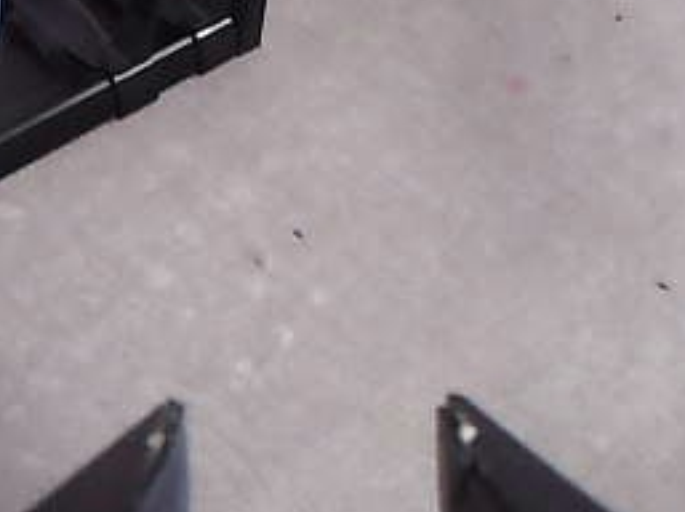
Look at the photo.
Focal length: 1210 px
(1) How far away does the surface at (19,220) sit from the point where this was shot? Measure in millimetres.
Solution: 510 mm
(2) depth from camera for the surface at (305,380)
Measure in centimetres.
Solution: 48.0 cm
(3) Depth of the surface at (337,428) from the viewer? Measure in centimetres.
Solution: 46.9 cm
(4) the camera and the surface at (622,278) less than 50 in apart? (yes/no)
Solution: yes
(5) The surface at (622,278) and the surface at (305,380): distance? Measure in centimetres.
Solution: 15.6 cm
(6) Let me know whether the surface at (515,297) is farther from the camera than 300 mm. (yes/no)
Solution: yes
